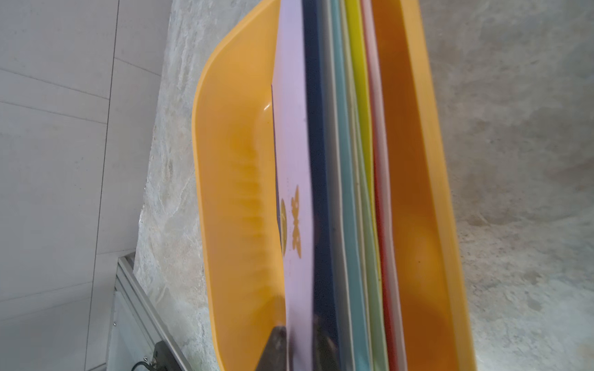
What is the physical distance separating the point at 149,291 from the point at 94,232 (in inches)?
6.55

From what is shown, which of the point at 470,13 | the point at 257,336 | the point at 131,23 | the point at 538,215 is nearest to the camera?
the point at 538,215

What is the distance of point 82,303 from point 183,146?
429 mm

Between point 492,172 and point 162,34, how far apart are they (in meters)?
0.52

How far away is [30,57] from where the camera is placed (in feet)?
1.08

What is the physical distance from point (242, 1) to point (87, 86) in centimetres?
29.9

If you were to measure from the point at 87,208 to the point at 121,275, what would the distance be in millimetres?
153

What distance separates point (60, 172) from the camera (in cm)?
38.4

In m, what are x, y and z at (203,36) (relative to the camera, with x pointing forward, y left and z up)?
(0.311, 0.120, 0.178)

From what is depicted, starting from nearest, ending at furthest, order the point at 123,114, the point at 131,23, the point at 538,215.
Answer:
1. the point at 538,215
2. the point at 131,23
3. the point at 123,114

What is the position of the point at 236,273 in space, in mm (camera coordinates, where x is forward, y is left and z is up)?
(210, 57, -77)

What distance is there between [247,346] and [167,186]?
0.27 meters

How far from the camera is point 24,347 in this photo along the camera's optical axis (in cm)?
41.9

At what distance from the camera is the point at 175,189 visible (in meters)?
0.35

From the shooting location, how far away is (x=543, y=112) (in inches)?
4.79

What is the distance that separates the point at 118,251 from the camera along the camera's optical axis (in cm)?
48.8

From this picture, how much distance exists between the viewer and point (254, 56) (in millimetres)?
184

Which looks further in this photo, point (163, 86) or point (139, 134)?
point (139, 134)

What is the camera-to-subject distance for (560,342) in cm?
11.2

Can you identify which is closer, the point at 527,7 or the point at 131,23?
the point at 527,7

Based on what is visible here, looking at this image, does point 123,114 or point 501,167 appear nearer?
point 501,167

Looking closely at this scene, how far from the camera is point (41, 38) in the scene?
33.0 cm

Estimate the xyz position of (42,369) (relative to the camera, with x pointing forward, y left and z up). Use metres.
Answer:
(0.451, 0.533, -0.358)
